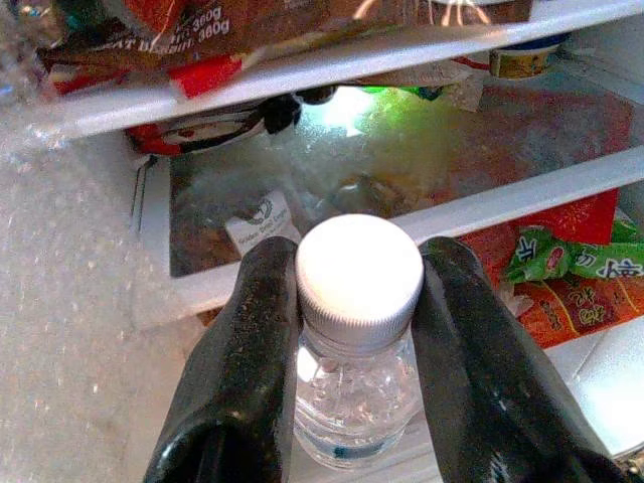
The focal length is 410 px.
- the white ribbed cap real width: 2.5 centimeters.
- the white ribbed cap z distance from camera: 8.7 centimeters.
